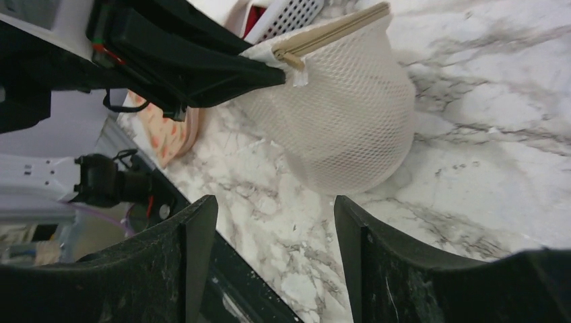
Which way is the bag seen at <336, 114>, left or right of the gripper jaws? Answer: right
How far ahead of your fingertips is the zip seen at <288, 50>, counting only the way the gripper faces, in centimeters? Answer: 10.7
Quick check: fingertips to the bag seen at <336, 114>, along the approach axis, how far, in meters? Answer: 0.101
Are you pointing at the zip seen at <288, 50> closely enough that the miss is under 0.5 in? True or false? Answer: False.
